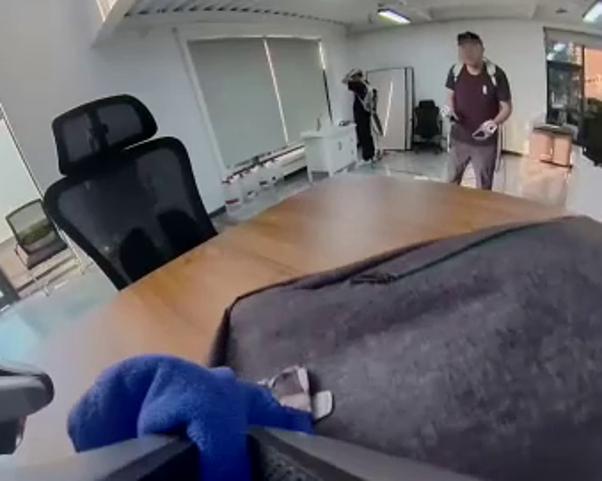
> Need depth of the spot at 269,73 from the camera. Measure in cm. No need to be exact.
445 cm
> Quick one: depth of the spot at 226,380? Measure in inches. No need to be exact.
4 in
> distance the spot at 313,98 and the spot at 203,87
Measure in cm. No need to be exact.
247 cm
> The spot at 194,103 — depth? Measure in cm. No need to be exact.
348 cm
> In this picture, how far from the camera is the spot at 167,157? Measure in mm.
876 mm
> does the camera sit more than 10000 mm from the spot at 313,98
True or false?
false
